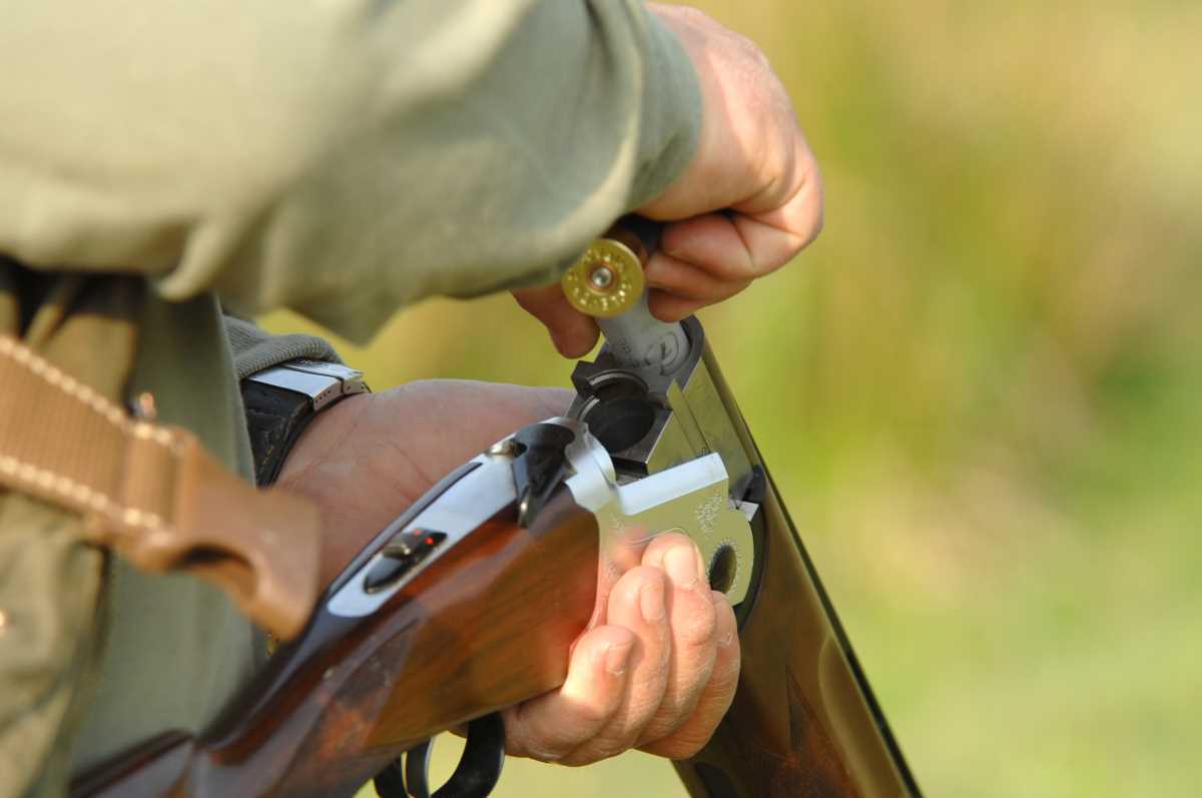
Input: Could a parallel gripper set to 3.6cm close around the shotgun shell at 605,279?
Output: Yes.
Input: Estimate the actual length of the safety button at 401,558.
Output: Physically, the safety button at 401,558 is about 2.5cm in length.
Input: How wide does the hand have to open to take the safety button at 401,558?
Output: The span of the safety button at 401,558 from edge to edge is 0.9cm.
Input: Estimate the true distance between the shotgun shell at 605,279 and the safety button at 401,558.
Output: The direct distance between the shotgun shell at 605,279 and the safety button at 401,558 works out to 9.1cm.
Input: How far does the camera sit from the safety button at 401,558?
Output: The safety button at 401,558 lies at roughly 54.8cm from the camera.
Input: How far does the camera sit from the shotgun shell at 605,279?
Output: The estimated depth of the shotgun shell at 605,279 from the camera is 55.9cm.
